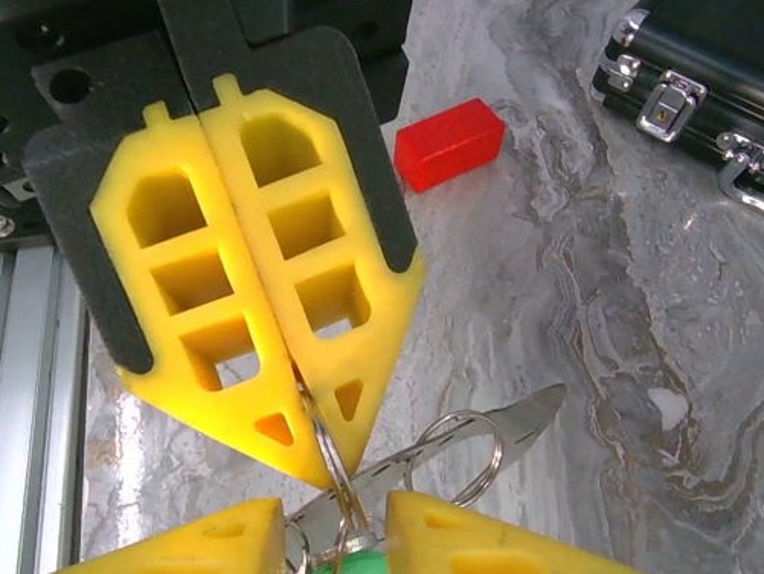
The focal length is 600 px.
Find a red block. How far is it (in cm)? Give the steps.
Location: (455, 141)
Endpoints: (437, 115), (462, 173)
Apparent size = √((462 - 437)² + (173 - 115)²) = 63 px
Physical size ≈ 3.9 cm
Depth = focal length · physical size / apparent size = 600 · 3.9 / 63 = 37.1 cm
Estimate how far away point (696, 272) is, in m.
0.333
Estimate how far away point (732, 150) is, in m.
0.334
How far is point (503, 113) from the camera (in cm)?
40.0
